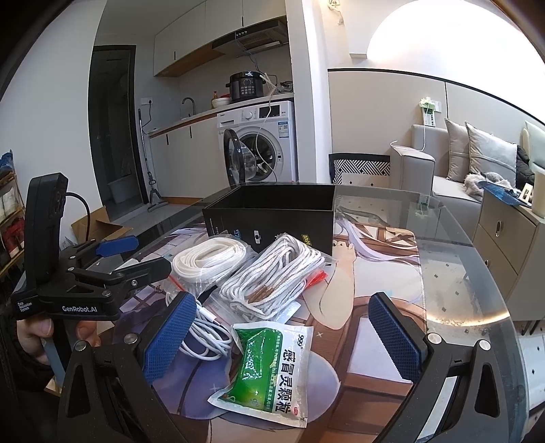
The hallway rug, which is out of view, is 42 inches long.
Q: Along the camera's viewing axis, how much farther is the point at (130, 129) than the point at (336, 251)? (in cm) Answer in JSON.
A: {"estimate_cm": 138.5}
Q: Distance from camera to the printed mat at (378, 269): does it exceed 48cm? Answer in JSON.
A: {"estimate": false}
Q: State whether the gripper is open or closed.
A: Open.
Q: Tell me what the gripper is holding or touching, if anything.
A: The gripper isn't holding anything.
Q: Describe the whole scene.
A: A glass-topped table with a colourful printed surface holds a black box, bundles of white cable and a white and green packet. A person's hand is at the left beside a black device, and the dark jaws of a gripper show at the bottom. Behind the table are a kitchen area with a washing machine and a grey sofa with cushions.
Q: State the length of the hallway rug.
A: The hallway rug is 42 inches long.
